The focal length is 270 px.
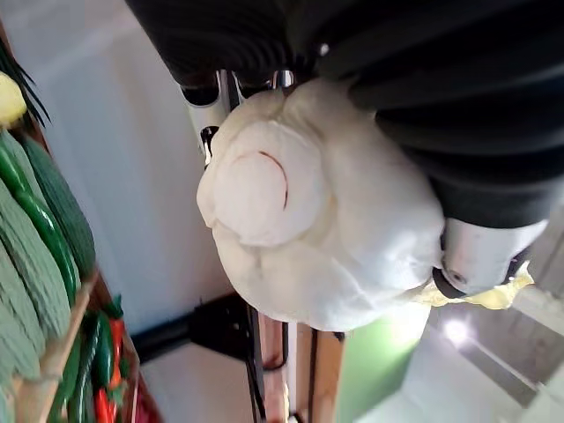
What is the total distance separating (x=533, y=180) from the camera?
0.182ft

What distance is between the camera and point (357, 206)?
0.074m

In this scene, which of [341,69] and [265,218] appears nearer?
[341,69]

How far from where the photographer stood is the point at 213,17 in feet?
0.210

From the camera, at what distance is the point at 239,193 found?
0.085 m

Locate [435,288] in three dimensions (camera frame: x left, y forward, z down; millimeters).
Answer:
(-56, 101, 26)

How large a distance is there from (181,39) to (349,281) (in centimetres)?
8.1

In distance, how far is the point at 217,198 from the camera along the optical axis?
0.091 m

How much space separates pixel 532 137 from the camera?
0.050 m

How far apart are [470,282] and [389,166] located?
0.043 meters

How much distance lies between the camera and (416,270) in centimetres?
7.8

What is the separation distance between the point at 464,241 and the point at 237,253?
0.069m

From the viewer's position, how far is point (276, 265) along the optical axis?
0.287ft

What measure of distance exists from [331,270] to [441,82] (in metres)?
0.053

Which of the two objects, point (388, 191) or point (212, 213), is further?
point (212, 213)

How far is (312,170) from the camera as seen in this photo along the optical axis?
7.8 cm

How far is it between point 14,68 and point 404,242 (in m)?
0.667

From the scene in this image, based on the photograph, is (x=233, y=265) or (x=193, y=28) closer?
(x=193, y=28)

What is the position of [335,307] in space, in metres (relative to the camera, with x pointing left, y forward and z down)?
(-0.014, 0.083, 0.028)

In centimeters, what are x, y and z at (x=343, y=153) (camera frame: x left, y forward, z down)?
(-1.5, 7.5, -1.9)

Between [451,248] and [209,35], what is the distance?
0.286ft
